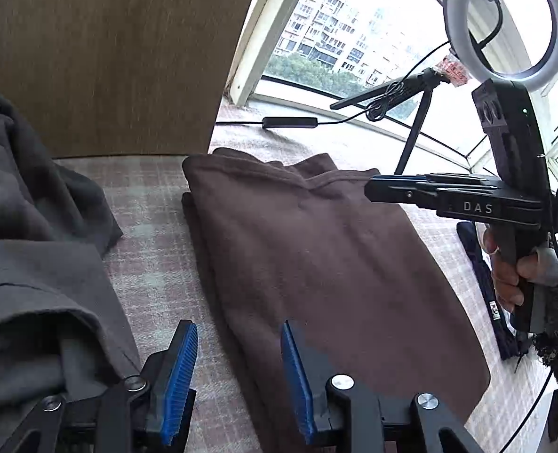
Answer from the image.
Can you tell how far the spot at 108,75 is from the camera?

20.0cm.

Need the closer of the spot at 260,51 and the spot at 474,250 to the camera.

The spot at 260,51.

Which has the lower depth value, the spot at 358,392 or the spot at 112,38?

The spot at 358,392.

Tell me which of the spot at 184,345 and the spot at 128,397 sits nearer to the lens.

The spot at 128,397.

Kindly provide the distance between the spot at 358,392 and the spot at 128,397.

5.9cm.

